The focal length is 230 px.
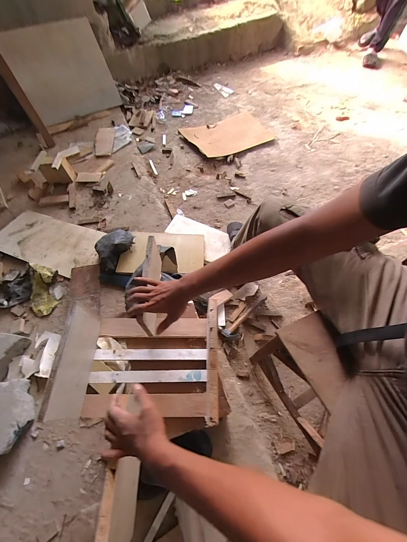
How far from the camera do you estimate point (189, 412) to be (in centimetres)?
57.0

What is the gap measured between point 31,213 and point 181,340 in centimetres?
110.6

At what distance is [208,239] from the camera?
3.677ft

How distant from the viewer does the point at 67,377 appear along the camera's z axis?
1.692 feet

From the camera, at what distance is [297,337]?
1.650 feet

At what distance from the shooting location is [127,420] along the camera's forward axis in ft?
1.312

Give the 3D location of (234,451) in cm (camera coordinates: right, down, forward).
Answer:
(9.6, 56.0, 71.4)

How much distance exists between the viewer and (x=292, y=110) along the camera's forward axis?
5.618 ft

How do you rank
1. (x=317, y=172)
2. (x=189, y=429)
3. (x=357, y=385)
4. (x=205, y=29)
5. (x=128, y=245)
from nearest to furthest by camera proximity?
(x=357, y=385) → (x=189, y=429) → (x=128, y=245) → (x=317, y=172) → (x=205, y=29)

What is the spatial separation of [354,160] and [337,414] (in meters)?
1.548

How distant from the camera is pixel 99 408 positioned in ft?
1.949

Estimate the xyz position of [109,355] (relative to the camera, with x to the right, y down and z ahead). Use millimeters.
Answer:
(-259, 233, 638)

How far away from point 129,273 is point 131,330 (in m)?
0.399

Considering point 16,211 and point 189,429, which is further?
point 16,211

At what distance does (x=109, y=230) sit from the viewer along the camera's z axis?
1.150 meters

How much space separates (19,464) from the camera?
71.2 cm

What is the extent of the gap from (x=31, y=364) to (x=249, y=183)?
4.400ft

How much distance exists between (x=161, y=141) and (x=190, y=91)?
64.4 cm

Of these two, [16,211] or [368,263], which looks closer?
[368,263]

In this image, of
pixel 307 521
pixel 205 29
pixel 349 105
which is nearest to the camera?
pixel 307 521

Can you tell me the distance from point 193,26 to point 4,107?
68.05 inches

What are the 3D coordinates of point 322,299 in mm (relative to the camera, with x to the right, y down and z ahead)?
(256, 61, 496)

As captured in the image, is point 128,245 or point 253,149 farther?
point 253,149
